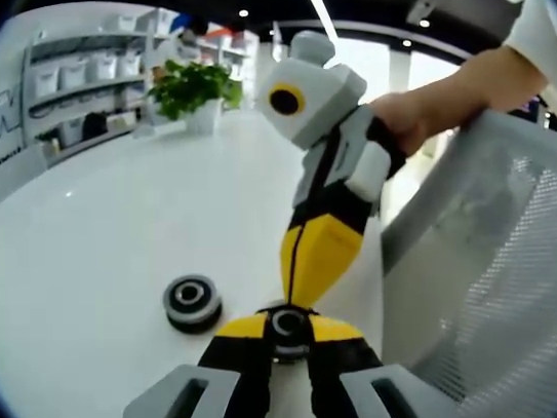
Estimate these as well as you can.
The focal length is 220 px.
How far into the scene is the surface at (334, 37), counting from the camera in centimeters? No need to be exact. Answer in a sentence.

It's about 368cm away.

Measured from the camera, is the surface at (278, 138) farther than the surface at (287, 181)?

Yep.

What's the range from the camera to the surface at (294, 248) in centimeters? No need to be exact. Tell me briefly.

About 12cm from the camera.

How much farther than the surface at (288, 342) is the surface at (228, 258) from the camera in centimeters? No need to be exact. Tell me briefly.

by 9cm

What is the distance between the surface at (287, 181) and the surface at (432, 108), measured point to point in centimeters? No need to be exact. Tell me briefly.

Roughly 25cm in a straight line.

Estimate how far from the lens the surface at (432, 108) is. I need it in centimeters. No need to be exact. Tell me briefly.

16cm or so.

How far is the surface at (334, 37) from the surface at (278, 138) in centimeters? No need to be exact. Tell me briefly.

Looks like 489cm.

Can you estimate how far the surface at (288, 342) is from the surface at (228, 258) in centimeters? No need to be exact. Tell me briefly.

approx 11cm

